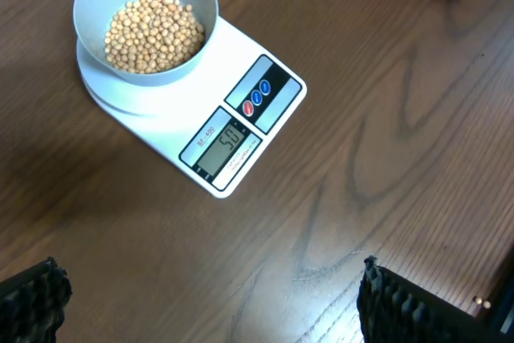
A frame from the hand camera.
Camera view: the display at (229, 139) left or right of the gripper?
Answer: Right.
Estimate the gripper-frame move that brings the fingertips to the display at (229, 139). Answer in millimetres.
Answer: Right 13 millimetres, then down 34 millimetres, then forward 221 millimetres.
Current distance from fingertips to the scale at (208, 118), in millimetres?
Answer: 229 millimetres.
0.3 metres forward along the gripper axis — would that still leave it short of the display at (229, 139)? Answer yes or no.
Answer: No.
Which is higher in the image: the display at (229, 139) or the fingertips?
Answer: The display at (229, 139).
